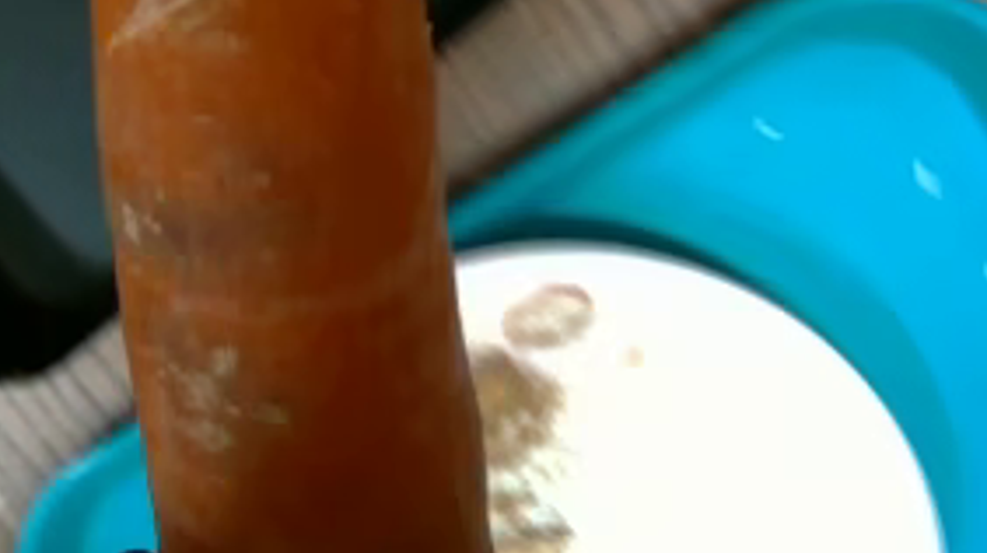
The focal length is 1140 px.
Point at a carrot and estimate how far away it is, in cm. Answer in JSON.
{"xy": [260, 33], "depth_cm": 8.0}
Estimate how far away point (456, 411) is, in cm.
8.9
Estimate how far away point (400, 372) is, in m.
0.084
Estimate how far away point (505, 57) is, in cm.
28.5
